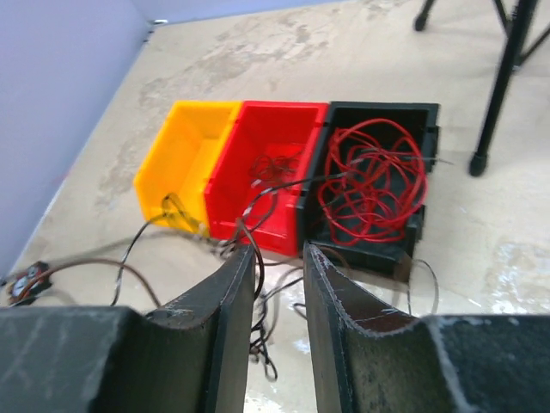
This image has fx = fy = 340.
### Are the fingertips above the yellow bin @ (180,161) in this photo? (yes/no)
no

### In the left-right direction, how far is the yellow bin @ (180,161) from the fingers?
left 0.153 meters

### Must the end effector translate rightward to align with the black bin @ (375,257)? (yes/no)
yes

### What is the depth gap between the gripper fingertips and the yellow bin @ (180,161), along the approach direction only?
about 0.305 meters

